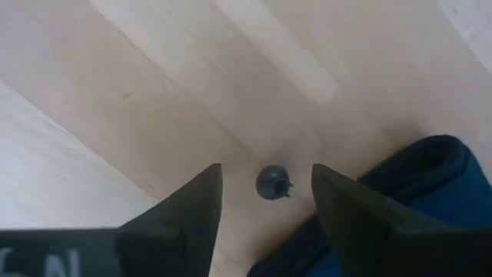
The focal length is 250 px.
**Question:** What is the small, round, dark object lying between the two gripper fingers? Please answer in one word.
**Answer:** Blueberry

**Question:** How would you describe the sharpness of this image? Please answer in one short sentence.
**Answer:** The image is somewhat soft and blurry.

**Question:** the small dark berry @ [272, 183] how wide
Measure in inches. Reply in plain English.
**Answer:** 0.6 in wide.

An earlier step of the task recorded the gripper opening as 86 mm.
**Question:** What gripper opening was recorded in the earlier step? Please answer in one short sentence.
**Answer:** The recorded gripper opening was 86 mm.

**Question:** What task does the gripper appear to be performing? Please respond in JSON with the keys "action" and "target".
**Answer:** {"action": "pick up", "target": "small dark round object"}

